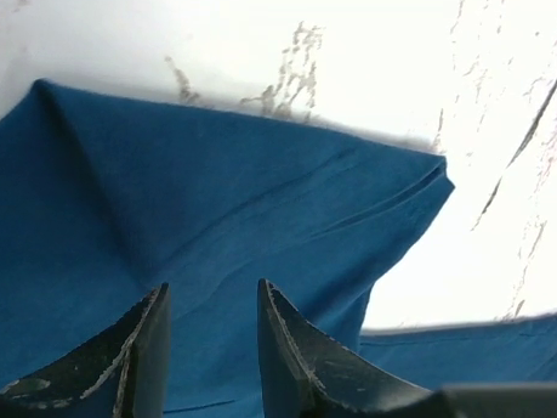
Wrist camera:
Question: The blue cloth at (95, 198): how far in front of the fingers, along the direction the hand points, in centimeters?
Answer: 1.8 centimeters

Question: so is the blue cloth at (95, 198) left of the tool tip or what
A. No B. Yes
Answer: B

